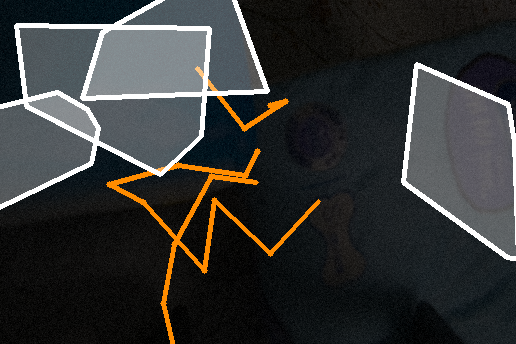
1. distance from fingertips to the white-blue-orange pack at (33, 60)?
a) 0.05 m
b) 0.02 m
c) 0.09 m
c) 0.09 m
